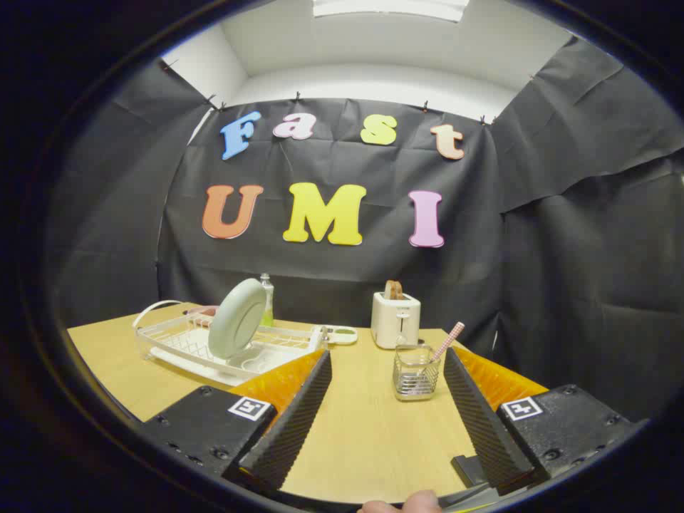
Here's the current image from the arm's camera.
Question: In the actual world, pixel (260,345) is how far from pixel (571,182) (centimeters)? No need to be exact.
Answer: 114 cm.

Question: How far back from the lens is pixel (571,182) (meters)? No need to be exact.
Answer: 0.44 m.

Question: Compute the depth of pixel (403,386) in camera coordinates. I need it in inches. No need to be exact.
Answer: 13 in.

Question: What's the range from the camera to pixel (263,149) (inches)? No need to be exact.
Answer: 40 in.

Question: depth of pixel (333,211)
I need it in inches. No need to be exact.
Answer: 40 in.

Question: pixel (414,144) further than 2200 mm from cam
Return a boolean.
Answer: False

